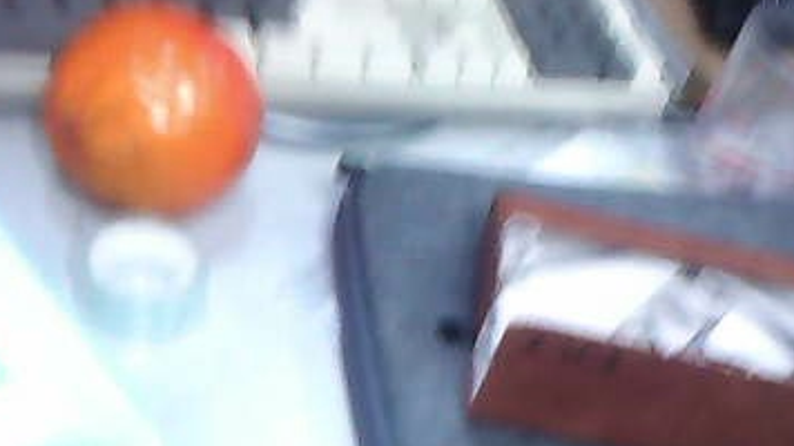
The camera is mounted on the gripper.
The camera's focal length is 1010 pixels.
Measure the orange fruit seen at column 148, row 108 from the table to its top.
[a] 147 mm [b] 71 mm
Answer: [b]
